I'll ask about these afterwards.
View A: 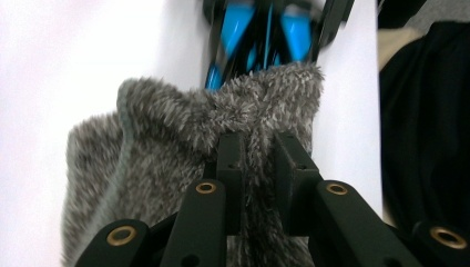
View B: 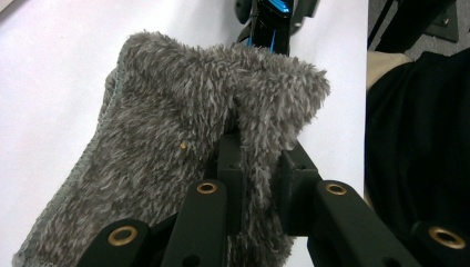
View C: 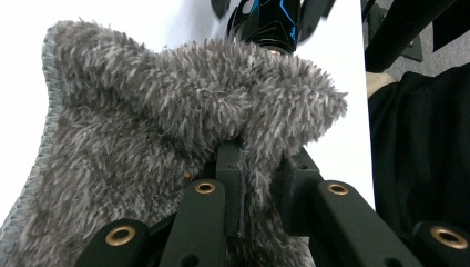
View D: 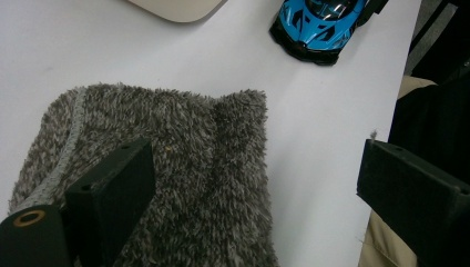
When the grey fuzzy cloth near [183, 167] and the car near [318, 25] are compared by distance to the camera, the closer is the grey fuzzy cloth.
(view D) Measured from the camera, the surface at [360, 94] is 21 cm away.
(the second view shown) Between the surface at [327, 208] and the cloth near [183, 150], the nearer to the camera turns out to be the surface at [327, 208].
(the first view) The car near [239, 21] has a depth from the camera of 14 cm.
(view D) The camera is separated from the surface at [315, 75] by 21 cm.
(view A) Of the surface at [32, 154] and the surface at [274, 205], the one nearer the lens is the surface at [274, 205].
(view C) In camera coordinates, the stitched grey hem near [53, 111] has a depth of 10 cm.
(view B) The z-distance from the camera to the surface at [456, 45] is 114 cm.
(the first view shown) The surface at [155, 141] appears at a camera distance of 10 cm.
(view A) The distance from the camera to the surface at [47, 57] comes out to 16 cm.
